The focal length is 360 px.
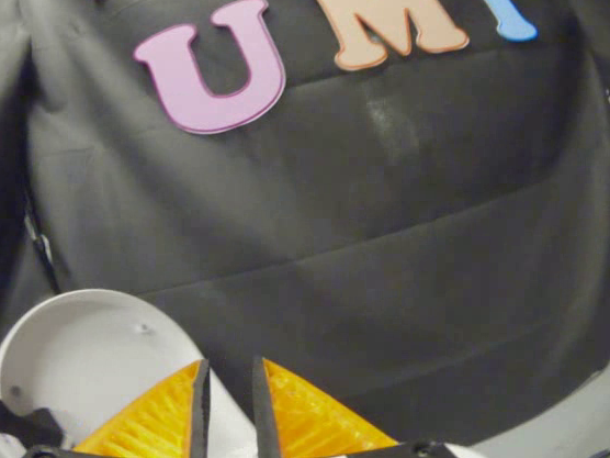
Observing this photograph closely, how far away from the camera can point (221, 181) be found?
27.21 inches

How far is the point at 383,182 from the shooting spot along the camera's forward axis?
68.9cm

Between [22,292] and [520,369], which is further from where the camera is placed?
[520,369]

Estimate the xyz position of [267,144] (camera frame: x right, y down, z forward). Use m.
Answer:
(-0.071, -0.190, 0.687)

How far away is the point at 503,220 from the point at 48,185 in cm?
100.7

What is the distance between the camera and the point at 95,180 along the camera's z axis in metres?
0.674

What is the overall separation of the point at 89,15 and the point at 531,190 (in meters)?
1.168

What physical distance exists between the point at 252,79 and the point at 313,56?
135 millimetres

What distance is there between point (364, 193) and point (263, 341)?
389 mm

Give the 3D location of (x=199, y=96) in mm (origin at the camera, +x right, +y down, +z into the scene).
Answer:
(-209, -317, 675)

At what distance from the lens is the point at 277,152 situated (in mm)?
688

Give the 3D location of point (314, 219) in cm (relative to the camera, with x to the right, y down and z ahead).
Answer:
(1.9, -2.2, 69.3)

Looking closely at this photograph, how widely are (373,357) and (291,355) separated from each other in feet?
0.566

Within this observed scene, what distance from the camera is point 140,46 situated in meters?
0.653

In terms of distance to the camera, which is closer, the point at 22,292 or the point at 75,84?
the point at 22,292

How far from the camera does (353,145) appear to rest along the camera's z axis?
2.240ft

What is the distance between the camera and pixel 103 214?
2.215 ft

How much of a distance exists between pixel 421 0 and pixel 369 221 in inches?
23.50

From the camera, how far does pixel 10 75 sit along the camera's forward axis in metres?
0.545

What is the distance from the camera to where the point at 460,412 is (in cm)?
71.8
